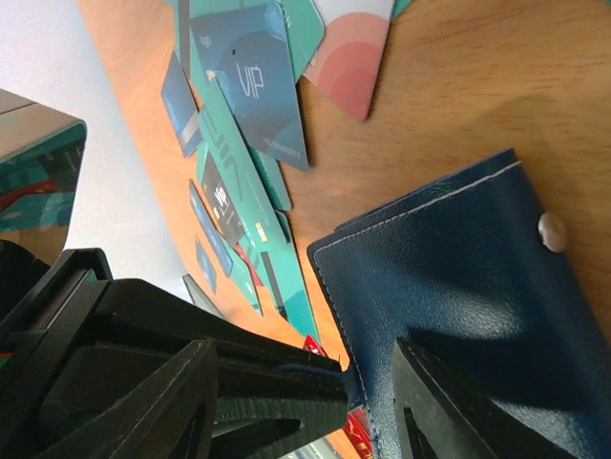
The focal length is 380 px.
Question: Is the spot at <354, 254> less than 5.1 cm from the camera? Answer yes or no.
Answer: No

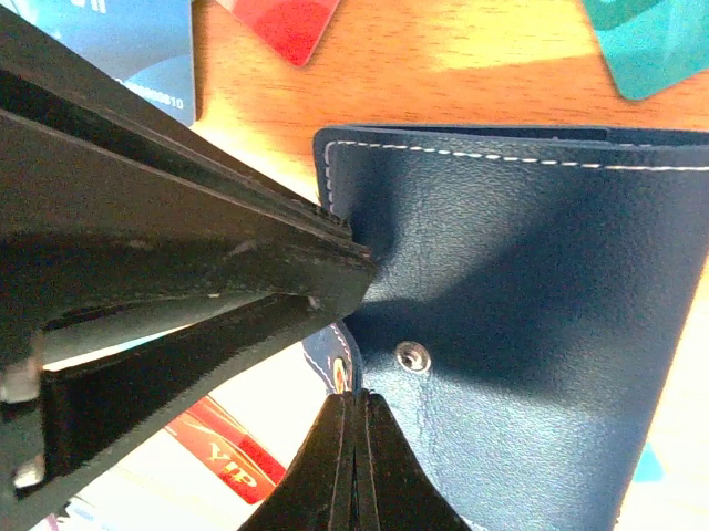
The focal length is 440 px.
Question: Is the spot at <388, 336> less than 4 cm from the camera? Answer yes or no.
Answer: No

